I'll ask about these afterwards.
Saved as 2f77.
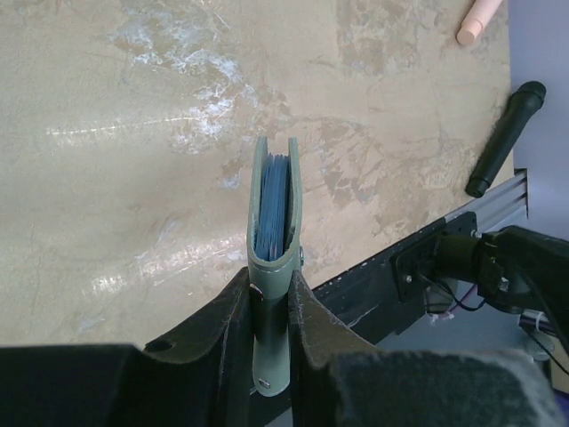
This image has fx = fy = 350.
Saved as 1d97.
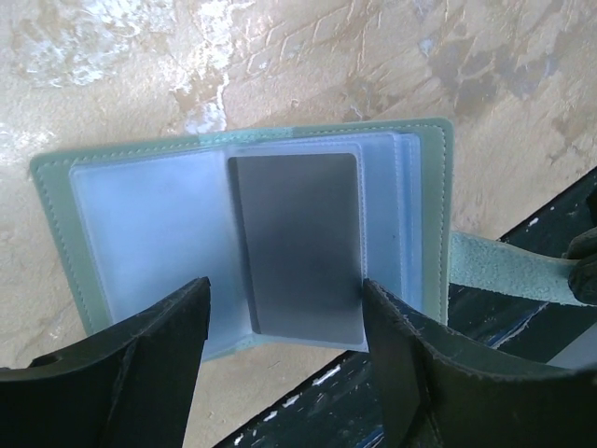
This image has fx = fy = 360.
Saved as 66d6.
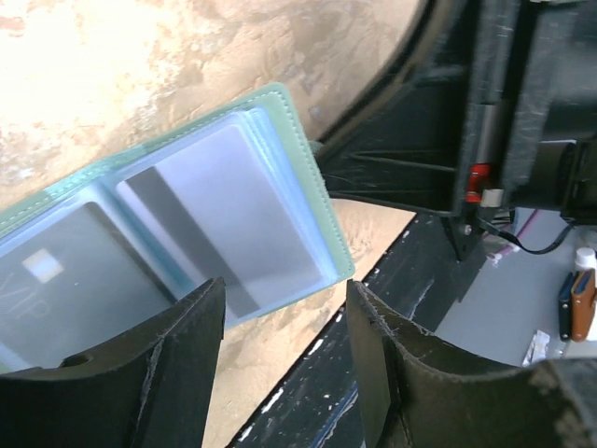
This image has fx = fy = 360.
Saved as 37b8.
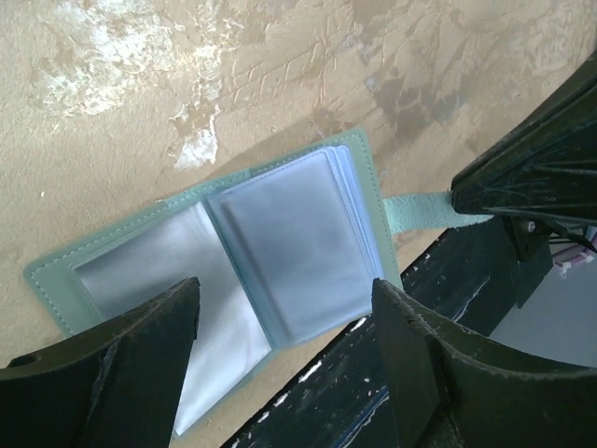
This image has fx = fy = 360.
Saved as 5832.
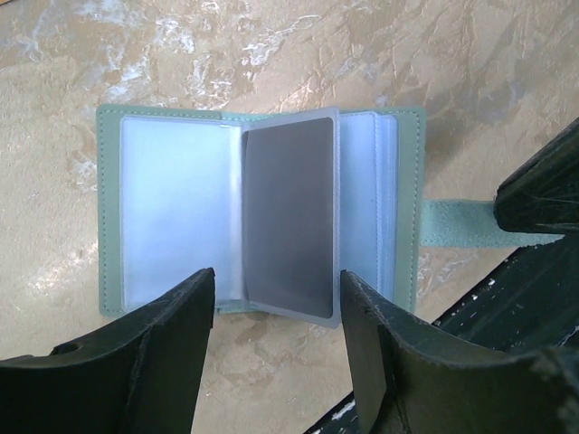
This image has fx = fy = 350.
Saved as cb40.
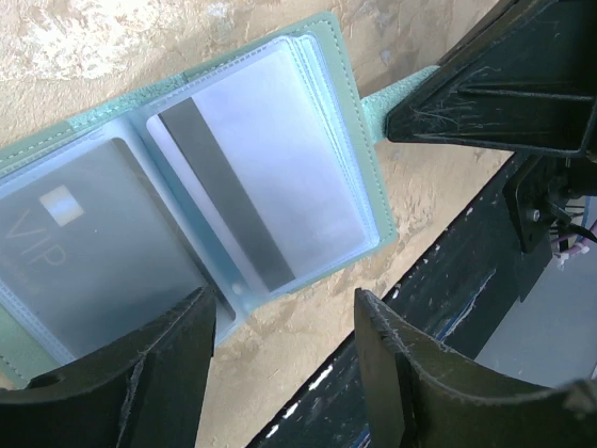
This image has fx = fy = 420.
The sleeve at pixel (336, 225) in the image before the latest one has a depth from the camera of 14.1 centimeters.
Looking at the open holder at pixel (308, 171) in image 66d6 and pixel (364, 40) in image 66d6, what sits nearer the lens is the open holder at pixel (308, 171) in image 66d6.
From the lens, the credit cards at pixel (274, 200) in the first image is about 12.9 centimeters away.
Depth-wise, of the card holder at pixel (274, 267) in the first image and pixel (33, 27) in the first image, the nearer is the card holder at pixel (274, 267) in the first image.
